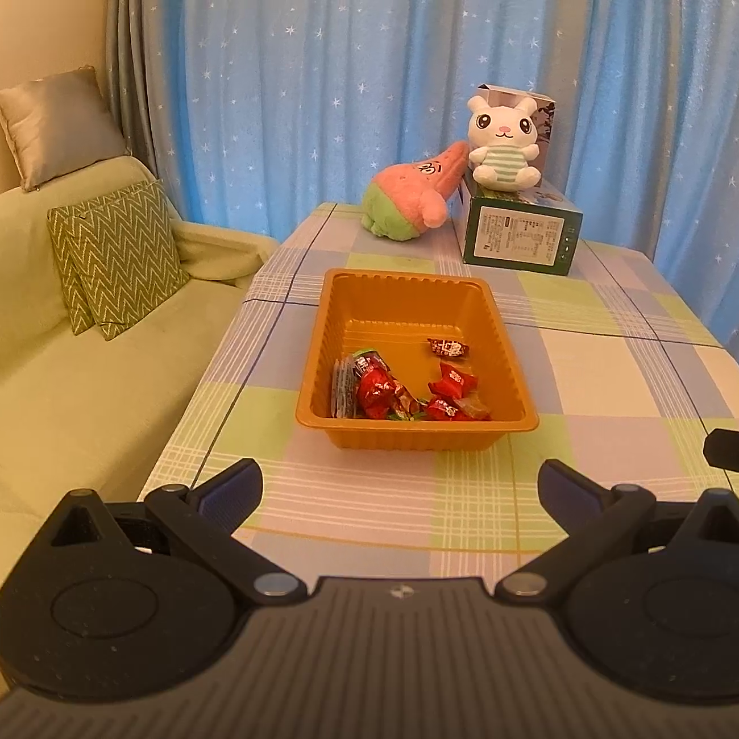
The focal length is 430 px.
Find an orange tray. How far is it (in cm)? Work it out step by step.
Position in the image: (321, 340)
Edges: (307, 356), (519, 366)
Apparent span = √((519 − 307)² + (366 − 356)²) = 212 px
Physical span ≈ 21.3 cm
Distance from the camera = focal length × physical span ÷ apparent span = 430 × 21.3 ÷ 212 = 43.2 cm
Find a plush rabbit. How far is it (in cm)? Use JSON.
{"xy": [502, 142], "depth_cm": 63.9}
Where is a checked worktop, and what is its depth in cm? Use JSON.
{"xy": [610, 398], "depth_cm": 49.4}
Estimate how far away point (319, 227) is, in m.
0.81
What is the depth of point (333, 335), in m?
0.48
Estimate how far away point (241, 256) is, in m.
1.21
